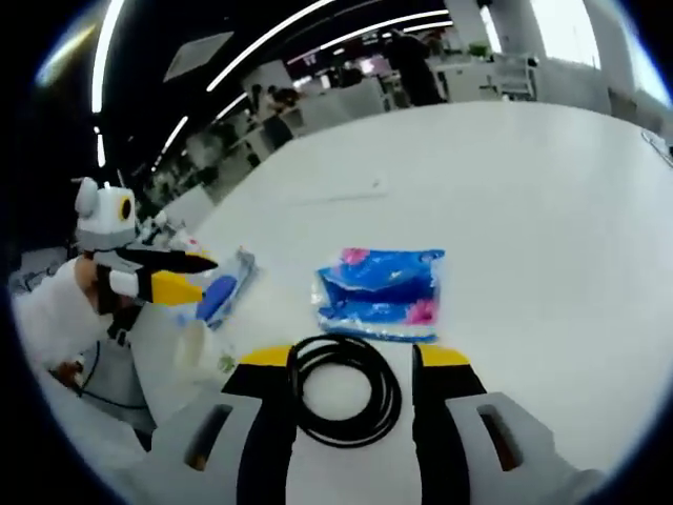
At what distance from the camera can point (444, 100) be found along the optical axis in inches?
85.94

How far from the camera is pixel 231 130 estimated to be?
3.67m

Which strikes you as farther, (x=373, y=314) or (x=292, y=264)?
(x=292, y=264)

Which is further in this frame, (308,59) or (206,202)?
(308,59)

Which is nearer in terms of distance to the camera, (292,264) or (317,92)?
(292,264)

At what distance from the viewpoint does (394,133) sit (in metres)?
0.57

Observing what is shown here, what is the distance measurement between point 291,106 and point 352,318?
2920mm

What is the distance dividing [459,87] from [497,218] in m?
2.85

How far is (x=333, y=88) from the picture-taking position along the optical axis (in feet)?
9.63

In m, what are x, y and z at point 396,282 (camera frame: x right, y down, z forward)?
(0.046, 0.035, 0.212)

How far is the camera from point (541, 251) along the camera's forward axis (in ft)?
0.60

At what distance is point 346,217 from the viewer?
0.37 meters

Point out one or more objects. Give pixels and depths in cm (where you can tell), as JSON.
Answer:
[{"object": "coiled black cable", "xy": [345, 391]}, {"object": "blue tissue pack", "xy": [381, 293], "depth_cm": 22.1}]

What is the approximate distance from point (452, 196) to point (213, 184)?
516.5cm

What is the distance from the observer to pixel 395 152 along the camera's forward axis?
18.81 inches

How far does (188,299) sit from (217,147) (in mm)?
4971

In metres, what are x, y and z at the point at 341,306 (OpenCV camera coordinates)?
(-0.009, 0.066, 0.238)

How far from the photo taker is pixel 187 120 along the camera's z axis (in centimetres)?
323.6
